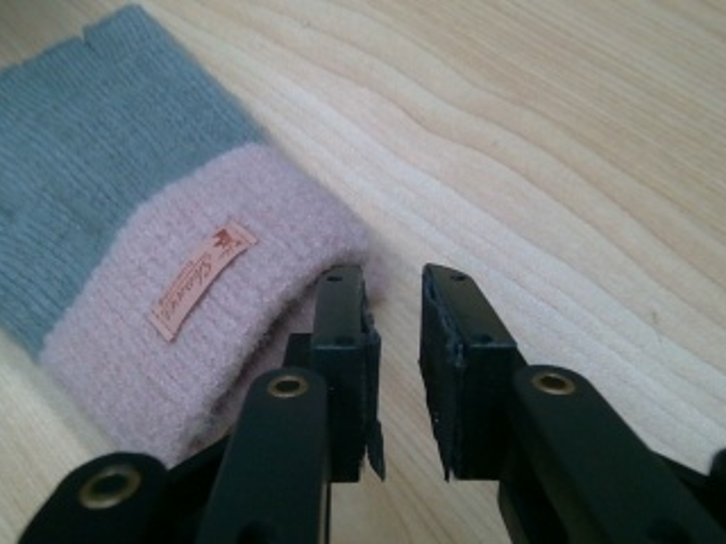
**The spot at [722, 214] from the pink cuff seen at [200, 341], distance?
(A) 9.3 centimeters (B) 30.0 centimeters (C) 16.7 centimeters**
(C) 16.7 centimeters

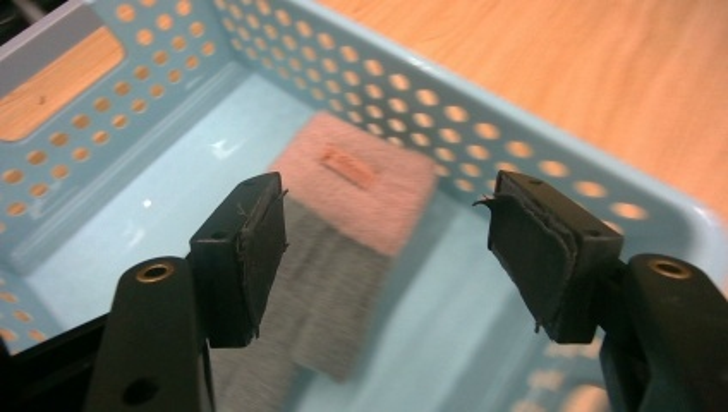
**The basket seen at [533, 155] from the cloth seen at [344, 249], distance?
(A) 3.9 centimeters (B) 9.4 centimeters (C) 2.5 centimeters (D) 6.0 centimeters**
(B) 9.4 centimeters

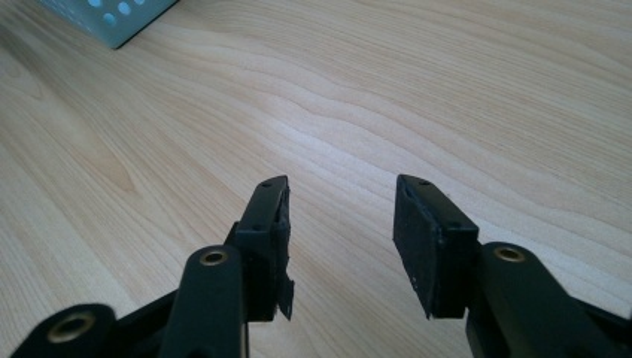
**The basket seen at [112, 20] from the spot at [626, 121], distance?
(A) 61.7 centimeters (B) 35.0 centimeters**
(B) 35.0 centimeters

